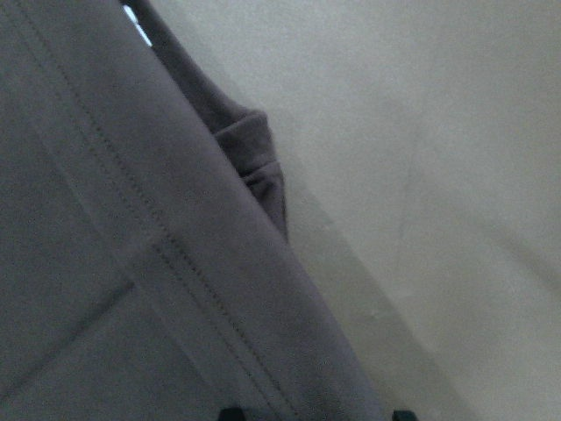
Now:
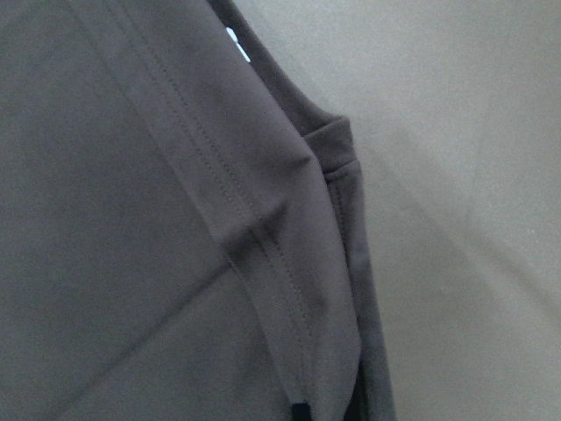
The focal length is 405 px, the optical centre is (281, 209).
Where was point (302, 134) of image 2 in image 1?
[213, 131]
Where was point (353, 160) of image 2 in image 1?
[271, 161]
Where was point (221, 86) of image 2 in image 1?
[117, 74]
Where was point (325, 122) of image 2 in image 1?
[239, 117]
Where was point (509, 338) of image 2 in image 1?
[450, 366]
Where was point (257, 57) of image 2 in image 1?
[160, 41]
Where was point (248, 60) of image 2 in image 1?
[149, 44]
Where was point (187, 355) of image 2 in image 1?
[82, 392]
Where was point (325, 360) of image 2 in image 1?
[236, 398]
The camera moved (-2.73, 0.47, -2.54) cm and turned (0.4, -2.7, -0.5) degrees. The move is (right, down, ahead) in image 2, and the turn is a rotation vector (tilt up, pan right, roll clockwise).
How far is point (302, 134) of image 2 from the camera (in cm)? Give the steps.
Match in image 1: (213, 131)
Lens distortion: small
With the camera's turn undone = (213, 131) rotated by (-0.4, 2.7, 0.5) degrees = (233, 134)
Parallax in x = 233 - 302 = -69 px
Pixels from centre = 233 - 281 = -48 px
Depth = (focal length * move right - pixels from centre * move ahead) / parallax = (405 * (-2.73) - (-48) * (-2.54)) / (-69) = (-1105.65 - 121.92) / (-69) = -1227.57 / (-69) = 17.8 cm
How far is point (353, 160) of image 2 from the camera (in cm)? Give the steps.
Match in image 1: (271, 161)
Lens distortion: small
With the camera's turn undone = (271, 161) rotated by (-0.4, 2.7, 0.5) degrees = (290, 164)
Parallax in x = 290 - 353 = -63 px
Pixels from centre = 290 - 281 = 9 px
Depth = (focal length * move right - pixels from centre * move ahead) / parallax = (405 * (-2.73) - 9 * (-2.54)) / (-63) = (-1105.65 - (-22.86)) / (-63) = -1082.79 / (-63) = 17.2 cm
